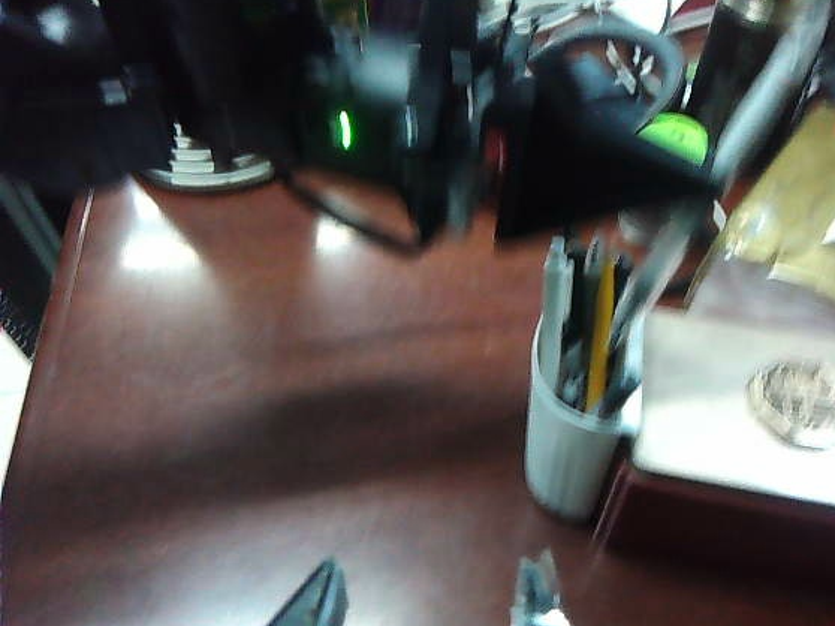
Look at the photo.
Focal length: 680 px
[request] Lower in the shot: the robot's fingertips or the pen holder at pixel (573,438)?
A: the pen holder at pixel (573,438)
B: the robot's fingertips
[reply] B
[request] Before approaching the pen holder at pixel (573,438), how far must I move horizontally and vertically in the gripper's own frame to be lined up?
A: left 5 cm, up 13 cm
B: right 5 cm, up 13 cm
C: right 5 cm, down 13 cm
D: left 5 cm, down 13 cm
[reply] C
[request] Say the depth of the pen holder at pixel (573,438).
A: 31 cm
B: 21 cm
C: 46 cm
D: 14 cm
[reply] A
